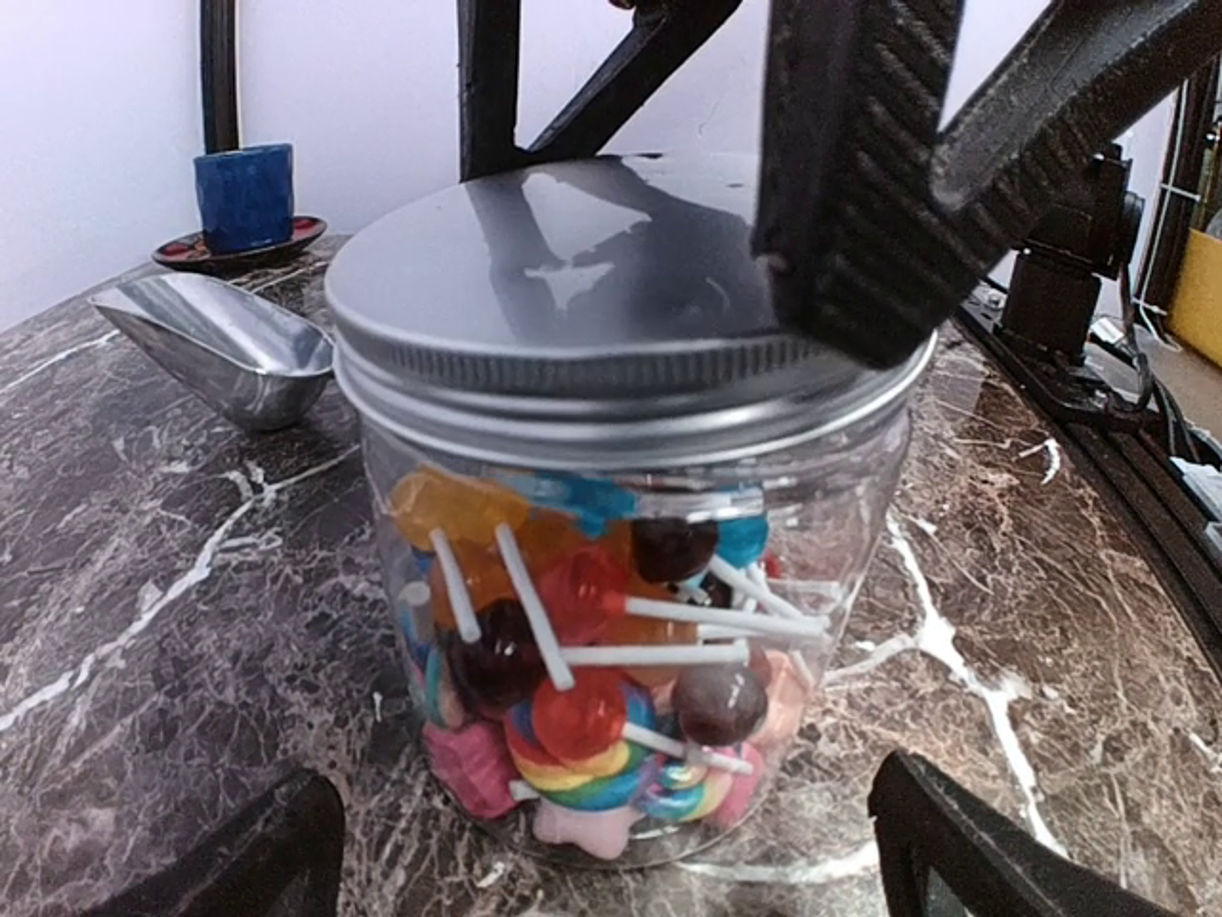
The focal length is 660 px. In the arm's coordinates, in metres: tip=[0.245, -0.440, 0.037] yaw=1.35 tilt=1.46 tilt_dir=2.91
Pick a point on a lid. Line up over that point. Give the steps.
Lid: at (569, 316)
Going straight down, the gripper lands at: (610, 808)
Offset right in the image ≈ -0.008 m
Offset up in the image ≈ 0.005 m
Image right, in the arm's axes = (cos(yaw), sin(yaw)) = (cos(1.35), sin(1.35)) = (0.219, 0.976)
Image up, in the arm's axes = (-sin(yaw), cos(yaw)) = (-0.976, 0.219)
Move = offset right × image right + offset up × image up = -0.008 × (0.219, 0.976) + 0.005 × (-0.976, 0.219) = (-0.007, -0.007) m
New position = tip + move = (0.245, -0.440) + (-0.007, -0.007) = (0.238, -0.447) m
Length of the move = √((-0.007)² + (-0.007)²) = 0.010 m
Lined up before the move (within 0.02 m)? 0.010 < 0.02, so yes
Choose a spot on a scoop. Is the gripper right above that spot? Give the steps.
Scoop: at (252, 358)
Going straight down, the gripper lands at: (610, 808)
Offset right in the image ≈ -0.133 m
Offset up in the image ≈ 0.159 m
Image right, in the arm's axes = (cos(yaw), sin(yaw)) = (cos(1.35), sin(1.35)) = (0.219, 0.976)
Image up, in the arm's axes = (-sin(yaw), cos(yaw)) = (-0.976, 0.219)
Move = offset right × image right + offset up × image up = -0.133 × (0.219, 0.976) + 0.159 × (-0.976, 0.219) = (-0.184, -0.095) m
New position = tip + move = (0.245, -0.440) + (-0.184, -0.095) = (0.061, -0.535) m
Length of the move = √((-0.184)² + (-0.095)²) = 0.207 m
Lined up (within 0.02 m)? 0.207 ≥ 0.02, so no
